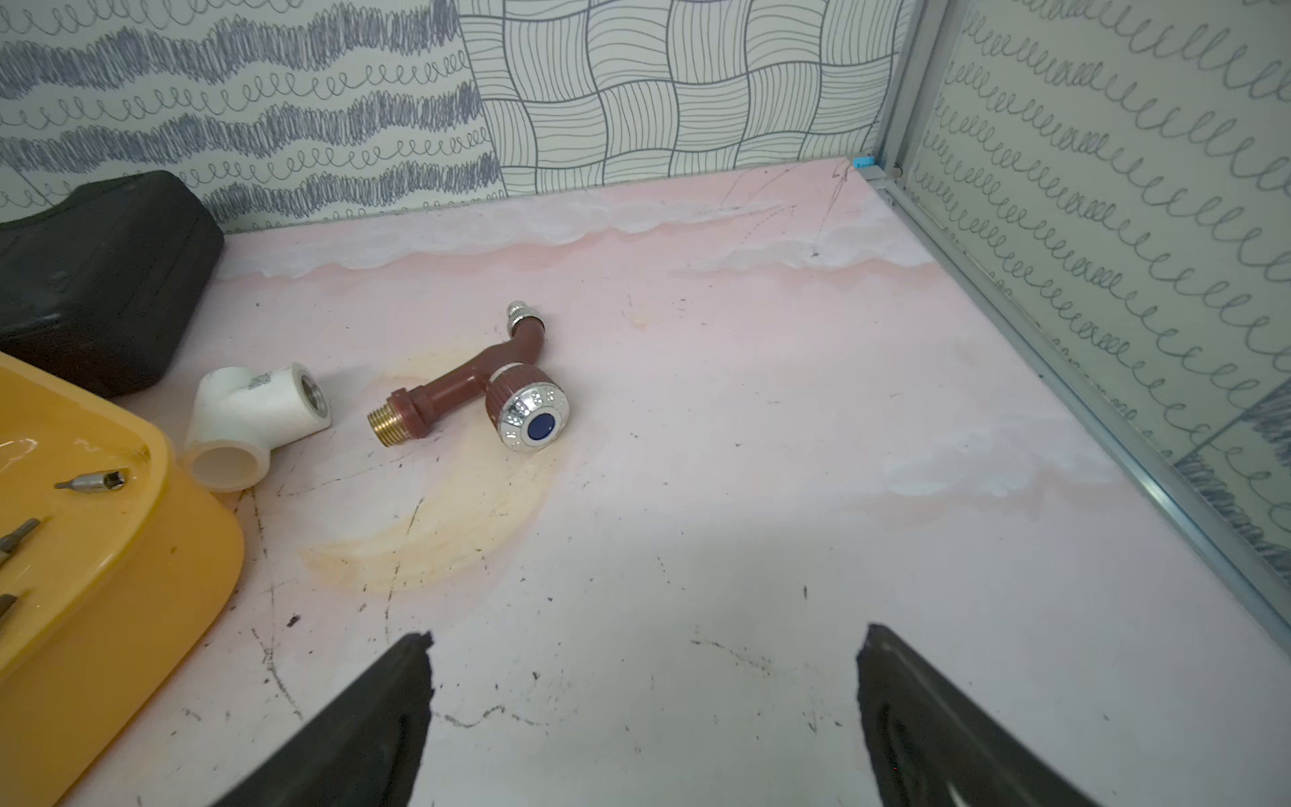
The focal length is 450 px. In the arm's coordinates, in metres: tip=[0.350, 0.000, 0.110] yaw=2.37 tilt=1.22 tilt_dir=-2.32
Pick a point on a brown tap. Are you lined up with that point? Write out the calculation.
Brown tap: pixel (526, 405)
Spot straight below the gripper: (656, 736)
Gap right in the image: about -0.060 m
Gap up in the image: about 0.119 m
Image right, in the arm's axes = (cos(yaw), sin(yaw)) = (cos(2.37), sin(2.37)) = (-0.717, 0.697)
Image up, in the arm's axes = (-sin(yaw), cos(yaw)) = (-0.697, -0.717)
Move = gap right * image right + gap up * image up = -0.060 * (-0.717, 0.697) + 0.119 * (-0.697, -0.717) = (-0.040, -0.127) m
New position = tip + move = (0.350, 0.000) + (-0.040, -0.127) = (0.310, -0.127) m
Distance to move = sqrt((-0.040)^2 + (-0.127)^2) = 0.133 m
Lined up (within 0.02 m)? 0.133 >= 0.02, so no
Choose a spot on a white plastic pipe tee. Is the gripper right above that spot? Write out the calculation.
White plastic pipe tee: pixel (253, 410)
Spot straight below the gripper: (656, 736)
Gap right in the image: about -0.204 m
Gap up in the image: about 0.124 m
Image right, in the arm's axes = (cos(yaw), sin(yaw)) = (cos(2.37), sin(2.37)) = (-0.717, 0.697)
Image up, in the arm's axes = (-sin(yaw), cos(yaw)) = (-0.697, -0.717)
Move = gap right * image right + gap up * image up = -0.204 * (-0.717, 0.697) + 0.124 * (-0.697, -0.717) = (0.060, -0.231) m
New position = tip + move = (0.350, 0.000) + (0.060, -0.231) = (0.410, -0.231) m
Distance to move = sqrt(0.060^2 + (-0.231)^2) = 0.239 m
Lined up (within 0.02 m)? 0.239 >= 0.02, so no
